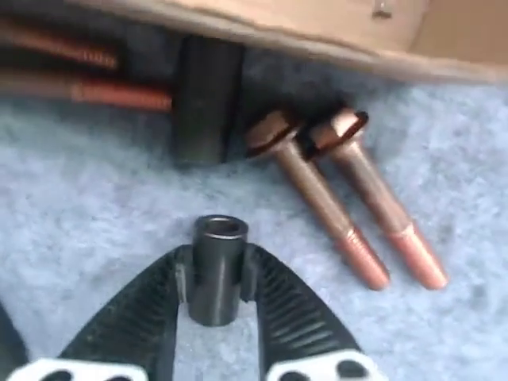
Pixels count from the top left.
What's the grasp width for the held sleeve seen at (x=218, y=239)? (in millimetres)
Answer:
I'd estimate 15 mm.
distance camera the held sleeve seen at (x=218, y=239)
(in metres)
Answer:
Estimated at 0.106 m.
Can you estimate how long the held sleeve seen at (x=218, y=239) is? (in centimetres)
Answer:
Roughly 3.6 cm at its longest.
